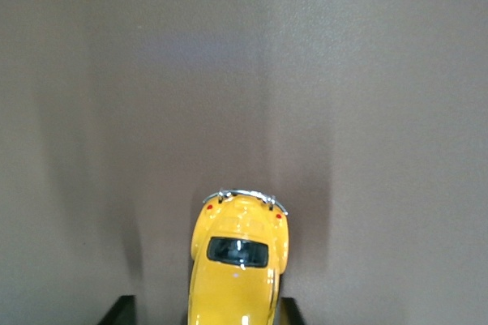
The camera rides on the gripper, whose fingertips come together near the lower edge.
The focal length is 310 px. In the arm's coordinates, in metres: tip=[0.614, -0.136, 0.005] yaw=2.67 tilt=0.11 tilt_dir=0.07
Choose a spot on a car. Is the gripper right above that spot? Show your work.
Car: at (233, 317)
Where the gripper would land: (209, 309)
Offset right in the picture ≈ 0.014 m
Offset up in the picture ≈ 0.013 m (measured in the arm's xy plane; from this camera angle, the point appears below the landing spot)
Picture right, in the arm's axes = (cos(yaw), sin(yaw)) = (cos(2.67), sin(2.67)) = (-0.891, 0.454)
Picture up, in the arm's axes = (-sin(yaw), cos(yaw)) = (-0.454, -0.891)
Move = offset right × picture right + offset up × picture up = 0.014 × (-0.891, 0.454) + 0.013 × (-0.454, -0.891) = (-0.018, -0.005) m
Goal = tip + move = (0.614, -0.136) + (-0.018, -0.005) = (0.596, -0.141) m
Length of the move = √((-0.018)² + (-0.005)²) = 0.019 m
Lined up (within 0.02 m)? 0.019 < 0.02, so yes
